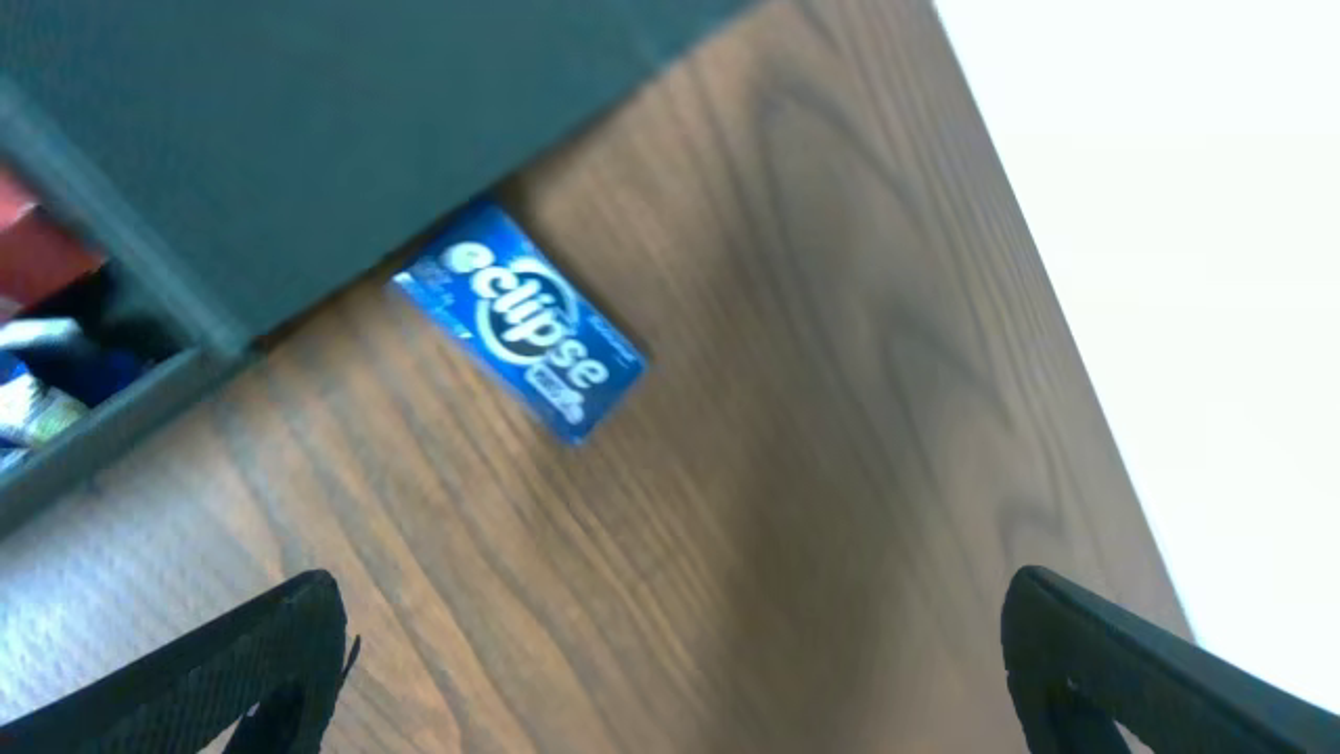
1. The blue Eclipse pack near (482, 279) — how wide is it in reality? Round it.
About 4 cm.
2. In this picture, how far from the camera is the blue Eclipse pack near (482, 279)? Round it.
It's roughly 21 cm from the lens.
